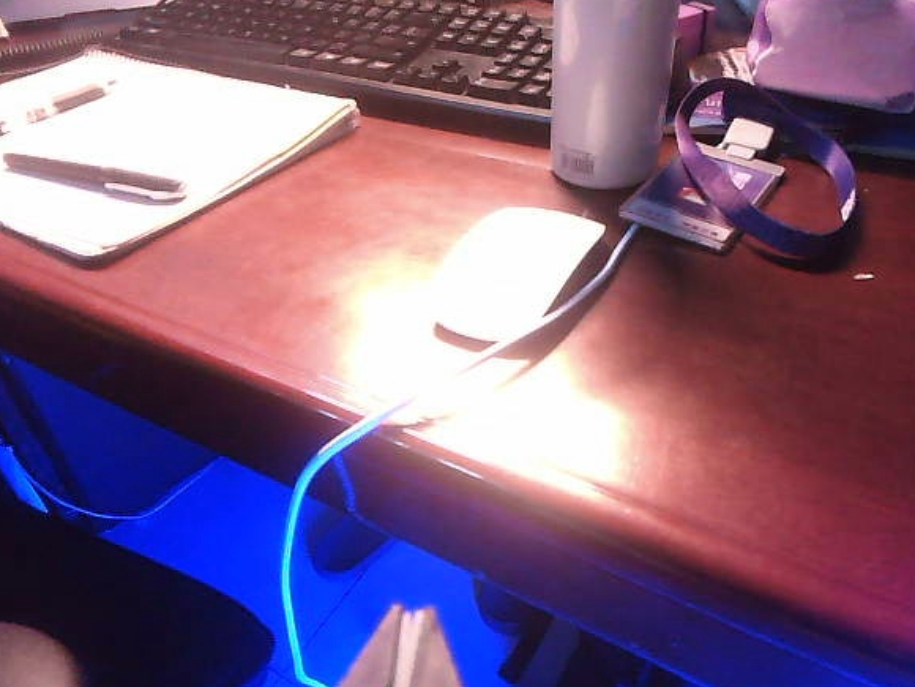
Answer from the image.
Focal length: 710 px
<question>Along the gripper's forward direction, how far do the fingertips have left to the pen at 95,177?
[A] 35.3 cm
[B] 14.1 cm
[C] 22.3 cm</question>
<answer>A</answer>
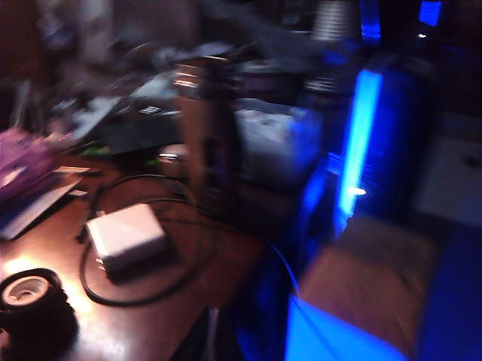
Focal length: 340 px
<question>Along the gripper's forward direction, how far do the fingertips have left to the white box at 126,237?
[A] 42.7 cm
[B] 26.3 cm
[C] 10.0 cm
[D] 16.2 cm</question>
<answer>B</answer>
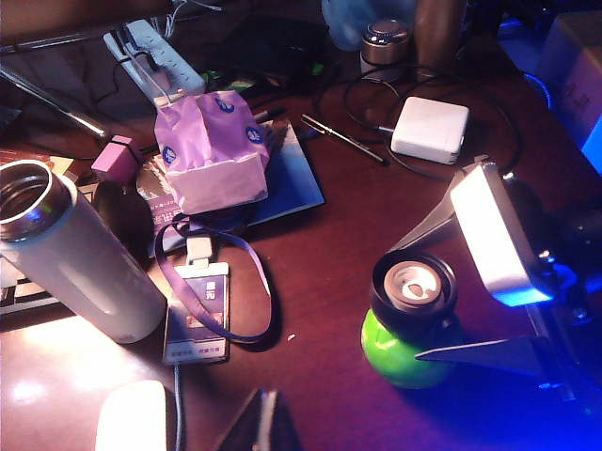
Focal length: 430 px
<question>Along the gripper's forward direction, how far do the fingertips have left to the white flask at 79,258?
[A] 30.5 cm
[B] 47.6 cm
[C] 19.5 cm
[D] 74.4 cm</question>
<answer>C</answer>
